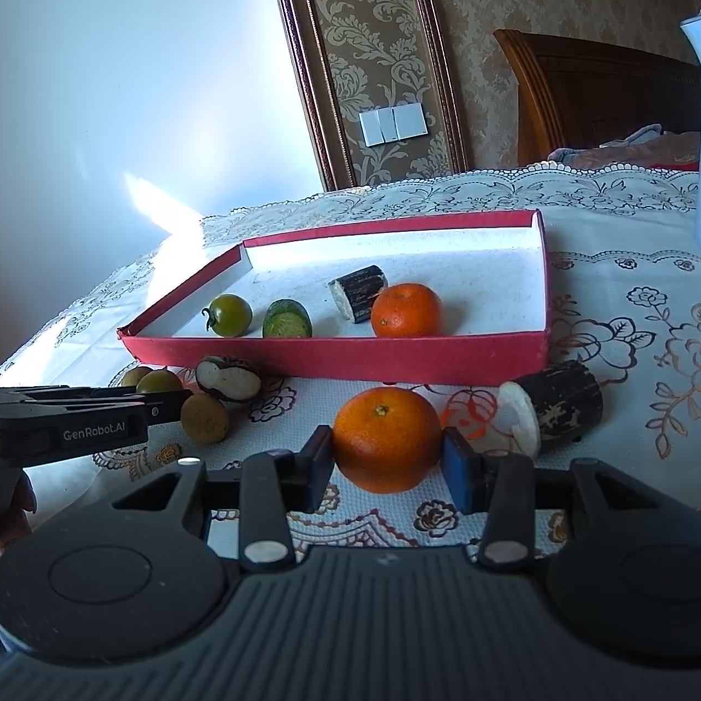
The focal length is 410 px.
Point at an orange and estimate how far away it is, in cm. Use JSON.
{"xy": [387, 432], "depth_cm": 12.7}
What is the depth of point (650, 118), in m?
1.218
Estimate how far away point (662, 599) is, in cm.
3.8
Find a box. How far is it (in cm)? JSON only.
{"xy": [485, 263], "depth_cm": 32.3}
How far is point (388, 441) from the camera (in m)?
0.126
